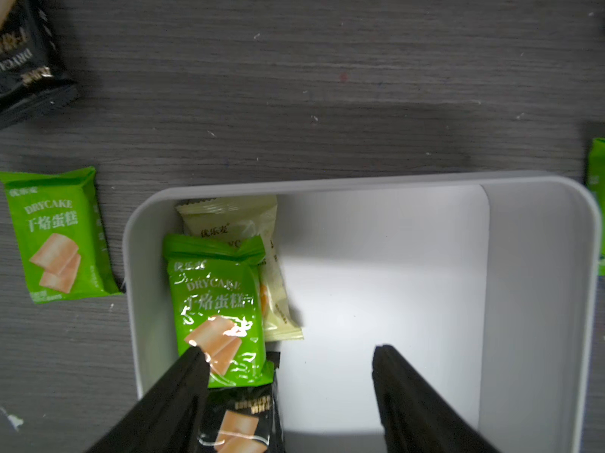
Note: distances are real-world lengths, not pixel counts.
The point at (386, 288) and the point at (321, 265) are 4.2 centimeters apart.
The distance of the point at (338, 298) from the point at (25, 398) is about 22.2 centimeters.
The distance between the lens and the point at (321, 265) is 15.7 centimeters.
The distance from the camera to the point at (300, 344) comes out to 16.2 centimeters.
